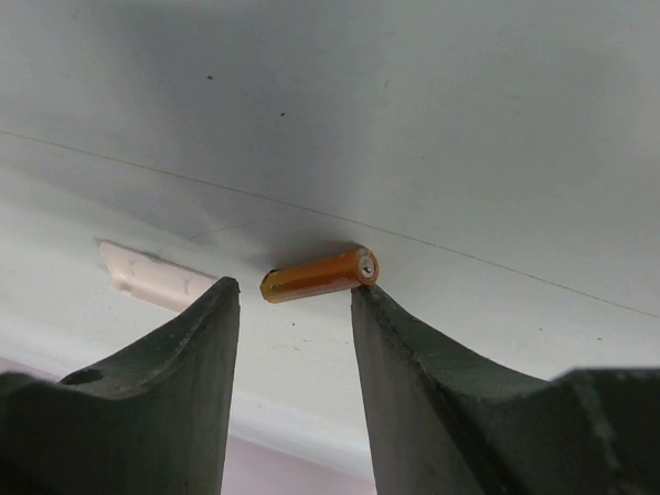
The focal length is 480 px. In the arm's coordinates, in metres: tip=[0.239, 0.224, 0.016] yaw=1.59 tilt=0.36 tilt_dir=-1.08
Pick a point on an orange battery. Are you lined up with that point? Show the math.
Orange battery: pixel (348, 271)
Where the gripper would land: (296, 286)
Gap right in the image ≈ 0.014 m
Gap up in the image ≈ 0.021 m
Image right, in the arm's axes = (cos(yaw), sin(yaw)) = (cos(1.59), sin(1.59)) = (-0.019, 1.000)
Image up, in the arm's axes = (-sin(yaw), cos(yaw)) = (-1.000, -0.019)
Move = gap right * image right + gap up * image up = 0.014 * (-0.019, 1.000) + 0.021 * (-1.000, -0.019) = (-0.021, 0.014) m
Target = tip + move = (0.239, 0.224) + (-0.021, 0.014) = (0.218, 0.238) m
Length of the move = sqrt((-0.021)^2 + 0.014^2) = 0.025 m
Lined up (within 0.02 m)? 0.025 >= 0.02, so no
